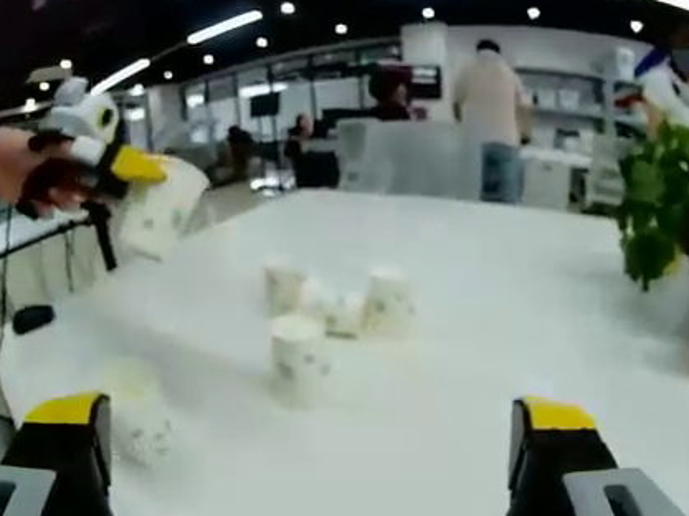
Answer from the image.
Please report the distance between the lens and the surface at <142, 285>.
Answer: about 24.0 inches
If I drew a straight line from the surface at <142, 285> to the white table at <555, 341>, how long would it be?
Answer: about 28.3 inches
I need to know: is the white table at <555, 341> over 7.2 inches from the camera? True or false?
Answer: true
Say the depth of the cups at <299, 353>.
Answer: about 12.6 inches
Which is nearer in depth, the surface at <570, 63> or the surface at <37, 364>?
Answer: the surface at <37, 364>
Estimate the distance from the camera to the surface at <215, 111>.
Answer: about 198.0 inches
